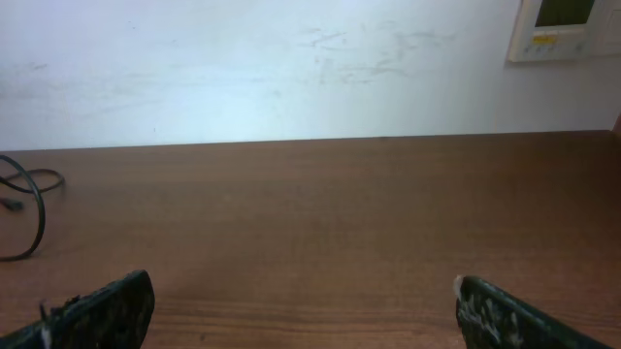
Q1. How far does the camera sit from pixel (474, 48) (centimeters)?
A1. 54.9 cm, roughly.

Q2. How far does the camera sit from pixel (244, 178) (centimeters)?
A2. 53.3 cm, roughly.

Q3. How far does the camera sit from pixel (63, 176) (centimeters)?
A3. 57.6 cm, roughly.

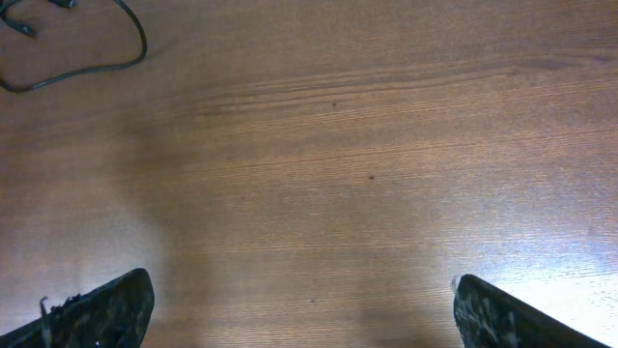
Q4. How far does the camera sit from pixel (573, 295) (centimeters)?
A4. 31.9 cm, roughly.

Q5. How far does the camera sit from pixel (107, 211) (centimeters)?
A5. 42.1 cm, roughly.

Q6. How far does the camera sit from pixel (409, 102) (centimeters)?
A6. 36.6 cm, roughly.

